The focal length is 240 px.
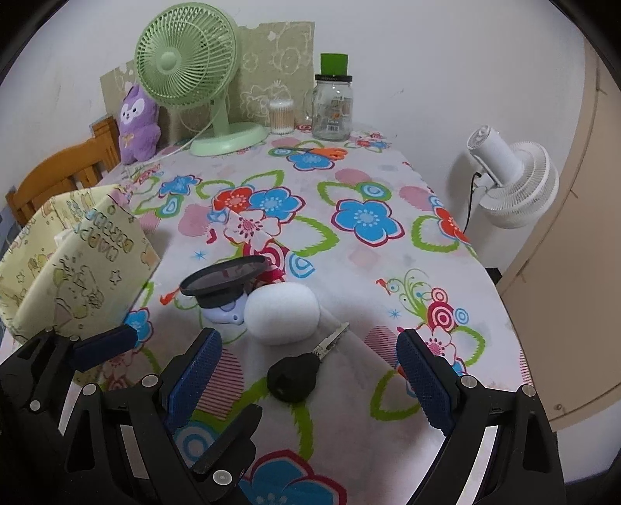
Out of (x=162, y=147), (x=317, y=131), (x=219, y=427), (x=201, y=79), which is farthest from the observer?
(x=162, y=147)

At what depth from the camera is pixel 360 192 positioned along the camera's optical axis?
296 mm

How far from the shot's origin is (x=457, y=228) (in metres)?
0.254

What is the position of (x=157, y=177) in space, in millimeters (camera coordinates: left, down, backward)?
(277, -162, -354)

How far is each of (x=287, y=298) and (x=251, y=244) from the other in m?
0.087

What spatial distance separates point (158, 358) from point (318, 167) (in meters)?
0.323

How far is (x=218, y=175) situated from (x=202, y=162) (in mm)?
86

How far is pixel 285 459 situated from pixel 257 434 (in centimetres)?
2.4

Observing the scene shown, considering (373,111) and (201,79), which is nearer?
(201,79)

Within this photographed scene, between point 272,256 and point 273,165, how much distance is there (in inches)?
7.90

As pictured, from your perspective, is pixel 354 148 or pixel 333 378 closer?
pixel 333 378

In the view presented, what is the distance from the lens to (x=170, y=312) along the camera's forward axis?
0.585ft

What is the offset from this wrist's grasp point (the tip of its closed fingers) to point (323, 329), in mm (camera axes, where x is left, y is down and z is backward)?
(-10, 10, -41)

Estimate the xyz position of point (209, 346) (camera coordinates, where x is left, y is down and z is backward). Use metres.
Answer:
(0.045, 0.037, -0.098)

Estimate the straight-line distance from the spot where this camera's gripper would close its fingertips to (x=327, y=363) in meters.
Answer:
0.040

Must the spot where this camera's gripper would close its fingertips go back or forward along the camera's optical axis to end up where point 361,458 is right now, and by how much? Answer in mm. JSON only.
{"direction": "back", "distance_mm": 20}

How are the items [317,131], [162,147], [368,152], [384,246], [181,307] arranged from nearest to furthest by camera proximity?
[181,307]
[384,246]
[368,152]
[317,131]
[162,147]

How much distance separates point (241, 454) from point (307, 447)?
0.060 m

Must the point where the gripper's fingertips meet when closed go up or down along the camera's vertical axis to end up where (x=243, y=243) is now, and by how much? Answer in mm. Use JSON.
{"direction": "up", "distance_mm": 59}

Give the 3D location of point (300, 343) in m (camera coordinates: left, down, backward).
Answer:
(0.005, 0.055, -0.164)

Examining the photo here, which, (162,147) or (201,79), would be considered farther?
(162,147)

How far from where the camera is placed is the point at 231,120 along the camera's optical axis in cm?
50.2

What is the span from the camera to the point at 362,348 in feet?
0.524

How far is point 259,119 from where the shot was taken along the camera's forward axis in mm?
508

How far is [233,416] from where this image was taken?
5.02 inches

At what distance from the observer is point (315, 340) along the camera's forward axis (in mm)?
165

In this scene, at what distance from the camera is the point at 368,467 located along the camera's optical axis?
10.4 cm
